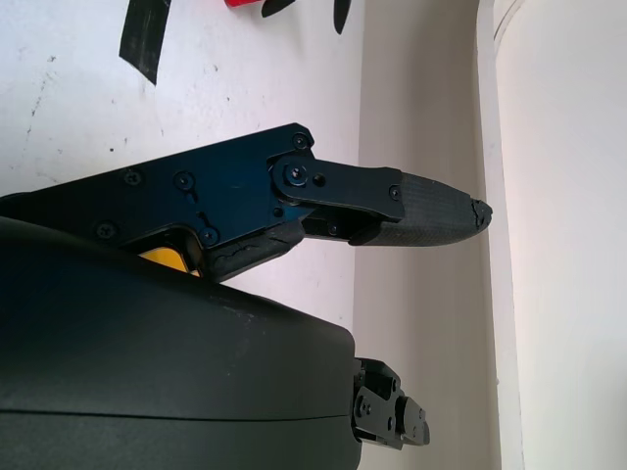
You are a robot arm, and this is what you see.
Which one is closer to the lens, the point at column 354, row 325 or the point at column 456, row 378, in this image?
point at column 456, row 378
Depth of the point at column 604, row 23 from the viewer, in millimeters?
629
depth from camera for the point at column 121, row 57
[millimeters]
211
